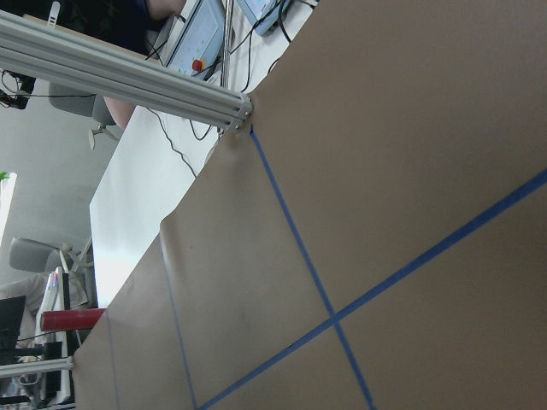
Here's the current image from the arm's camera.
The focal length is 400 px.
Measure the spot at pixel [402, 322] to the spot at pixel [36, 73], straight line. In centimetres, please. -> Around 53.6 cm.
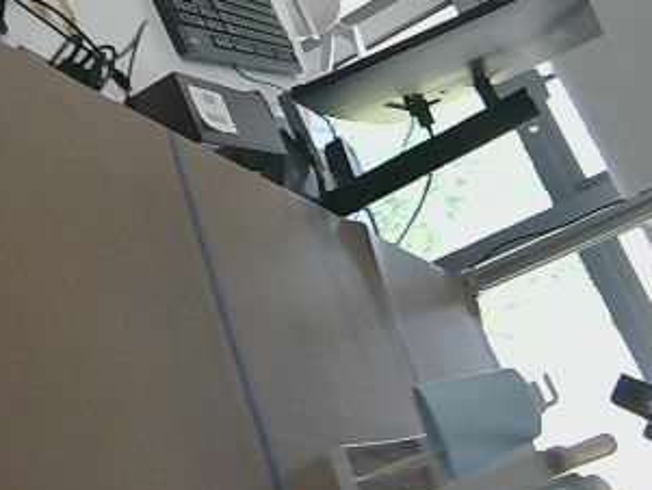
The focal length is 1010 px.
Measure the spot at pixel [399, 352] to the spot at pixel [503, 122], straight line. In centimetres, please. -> Around 33.8 cm.
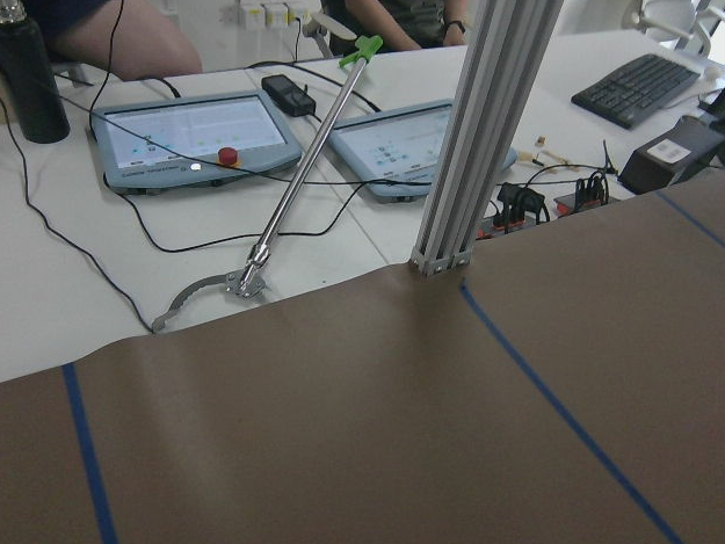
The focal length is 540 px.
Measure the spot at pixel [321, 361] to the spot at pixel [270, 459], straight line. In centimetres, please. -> Around 10.7 cm.
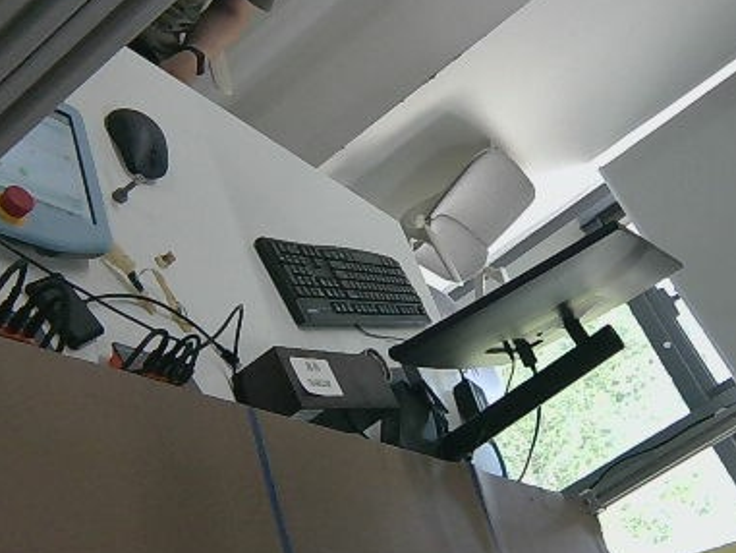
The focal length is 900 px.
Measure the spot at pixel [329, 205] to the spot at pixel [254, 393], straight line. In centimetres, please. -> Around 63.3 cm.
